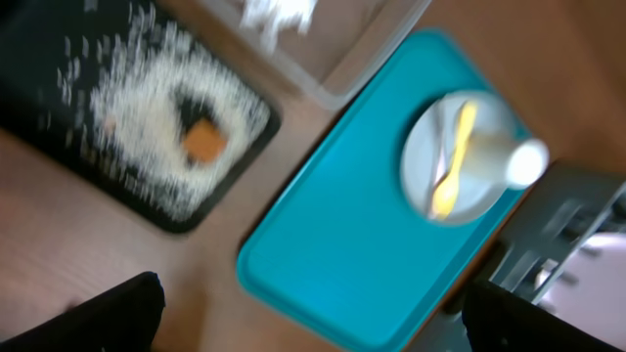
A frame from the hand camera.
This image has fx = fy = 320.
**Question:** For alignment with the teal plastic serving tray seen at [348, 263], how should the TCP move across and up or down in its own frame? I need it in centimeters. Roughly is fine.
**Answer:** right 5 cm, down 24 cm

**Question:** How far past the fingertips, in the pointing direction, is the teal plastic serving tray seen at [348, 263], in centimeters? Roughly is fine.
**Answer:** roughly 28 cm

